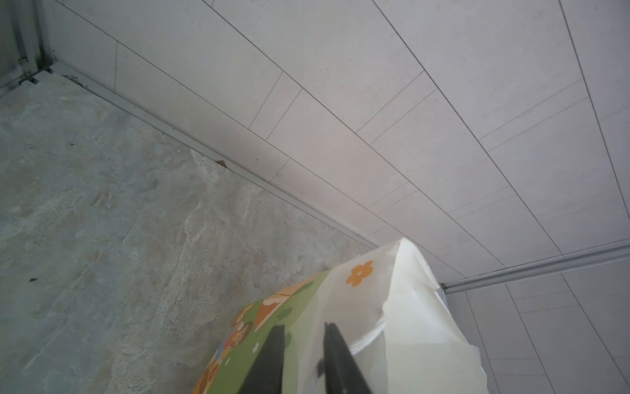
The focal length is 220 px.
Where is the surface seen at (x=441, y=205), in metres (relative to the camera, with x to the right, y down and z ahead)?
(0.331, -0.009, 0.532)

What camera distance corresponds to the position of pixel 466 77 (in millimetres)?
317

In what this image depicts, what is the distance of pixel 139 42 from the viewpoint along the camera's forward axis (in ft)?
1.02

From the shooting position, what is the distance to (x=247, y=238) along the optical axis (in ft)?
1.29

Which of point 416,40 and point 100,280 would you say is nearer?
point 100,280

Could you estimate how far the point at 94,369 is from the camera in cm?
22.1

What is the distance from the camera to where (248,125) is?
401 mm

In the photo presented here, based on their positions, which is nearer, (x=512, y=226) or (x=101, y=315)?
(x=101, y=315)

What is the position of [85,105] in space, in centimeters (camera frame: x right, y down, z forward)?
(-32.0, -14.2, 32.0)

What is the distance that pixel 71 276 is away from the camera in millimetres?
239

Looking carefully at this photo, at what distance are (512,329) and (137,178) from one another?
3.403 ft

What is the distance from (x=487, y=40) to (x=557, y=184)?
0.37m

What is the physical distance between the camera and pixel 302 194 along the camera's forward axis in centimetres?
53.1

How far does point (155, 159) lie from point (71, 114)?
0.11m

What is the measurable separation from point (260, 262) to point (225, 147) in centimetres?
22.5

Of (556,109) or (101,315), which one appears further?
(556,109)

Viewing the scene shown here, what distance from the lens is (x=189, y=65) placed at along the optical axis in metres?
0.33
